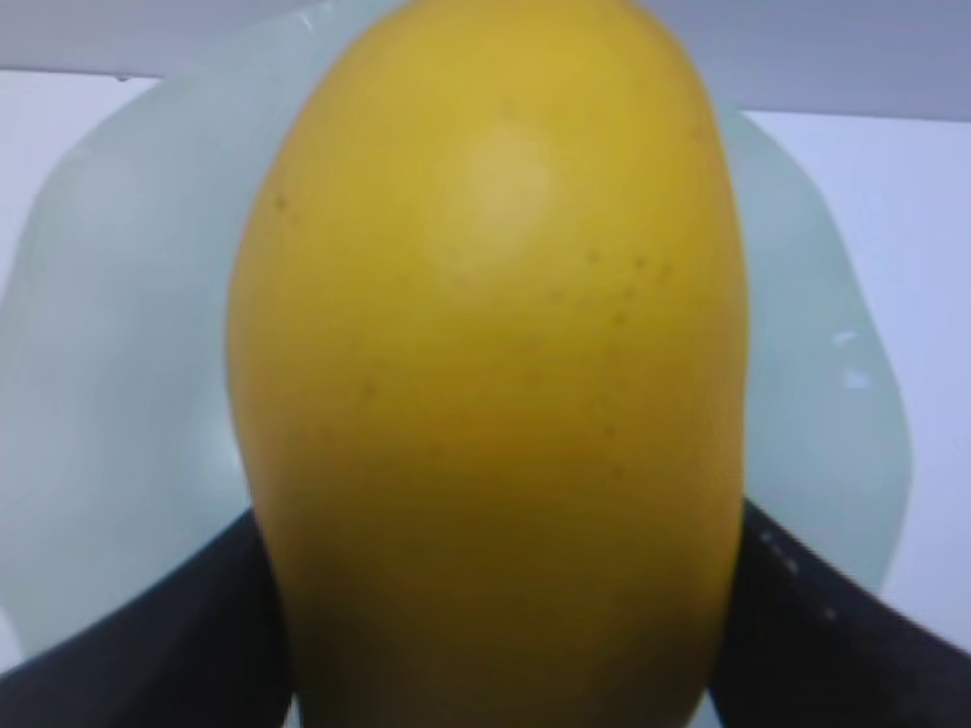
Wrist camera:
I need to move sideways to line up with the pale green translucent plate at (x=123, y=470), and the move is 9 centimeters to the left.
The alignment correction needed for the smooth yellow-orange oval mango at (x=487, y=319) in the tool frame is 0 centimeters to the left and 5 centimeters up.
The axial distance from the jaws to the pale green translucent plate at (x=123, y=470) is 5 centimeters.
